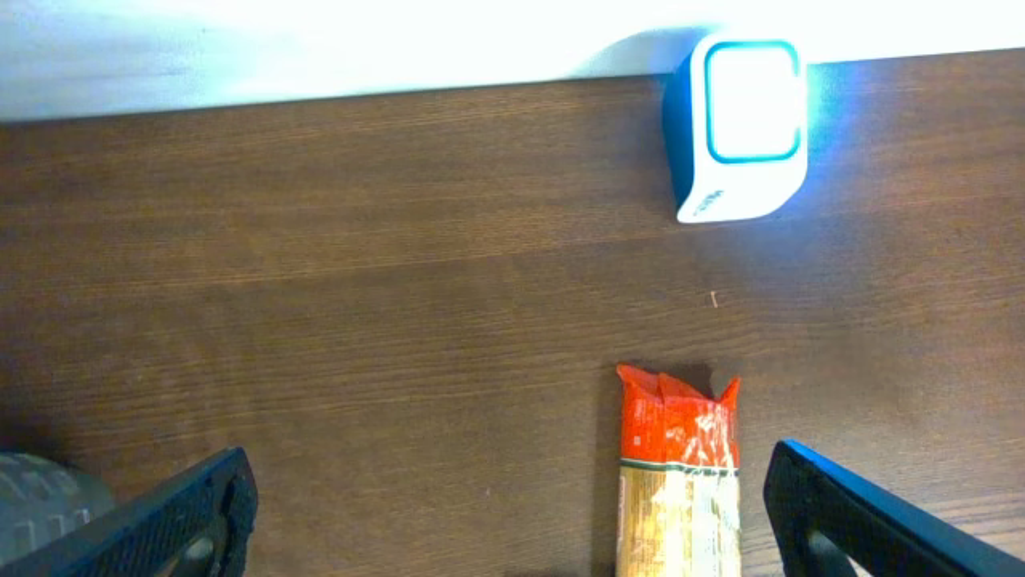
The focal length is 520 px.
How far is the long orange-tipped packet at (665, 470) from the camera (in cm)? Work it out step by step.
True span ≈ 8.0 cm
Edge pixels: (620, 470), (737, 470)
Span in pixels = 737 − 620 = 117 px
Distance = focal length × true span / span in pixels = 520 × 8.0 / 117 = 35.6 cm
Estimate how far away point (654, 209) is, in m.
0.436
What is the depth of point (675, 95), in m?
0.412
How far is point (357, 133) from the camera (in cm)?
42.6
